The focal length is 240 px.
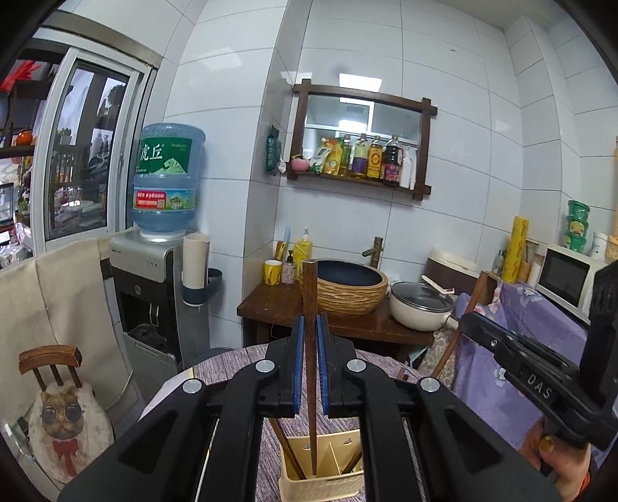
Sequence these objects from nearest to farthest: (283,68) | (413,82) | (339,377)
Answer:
1. (339,377)
2. (283,68)
3. (413,82)

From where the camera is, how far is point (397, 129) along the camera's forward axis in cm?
104.8

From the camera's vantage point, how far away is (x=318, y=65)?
39.45 inches

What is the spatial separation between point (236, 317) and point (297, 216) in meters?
0.60

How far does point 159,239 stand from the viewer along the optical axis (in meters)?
0.69

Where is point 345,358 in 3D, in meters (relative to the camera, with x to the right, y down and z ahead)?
(0.014, 0.038, 0.085)

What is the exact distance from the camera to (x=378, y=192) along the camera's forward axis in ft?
3.75

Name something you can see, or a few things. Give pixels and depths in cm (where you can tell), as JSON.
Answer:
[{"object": "dark wooden chopstick", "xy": [309, 347]}, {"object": "purple-clothed round desk", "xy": [231, 359], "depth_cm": 57.7}, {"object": "cream plastic utensil caddy", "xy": [320, 484]}]

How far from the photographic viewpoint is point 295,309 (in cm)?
92.6

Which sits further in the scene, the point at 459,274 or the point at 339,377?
the point at 459,274

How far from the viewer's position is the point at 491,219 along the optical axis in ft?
3.52

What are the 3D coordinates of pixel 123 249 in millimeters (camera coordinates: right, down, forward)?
(-644, -35, 633)

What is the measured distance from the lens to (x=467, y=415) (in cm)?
4.6

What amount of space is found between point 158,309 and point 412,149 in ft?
4.44

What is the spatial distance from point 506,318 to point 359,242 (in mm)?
898

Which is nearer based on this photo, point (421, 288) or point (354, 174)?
point (421, 288)

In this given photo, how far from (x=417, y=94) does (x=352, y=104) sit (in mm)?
389

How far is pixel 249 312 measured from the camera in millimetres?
877
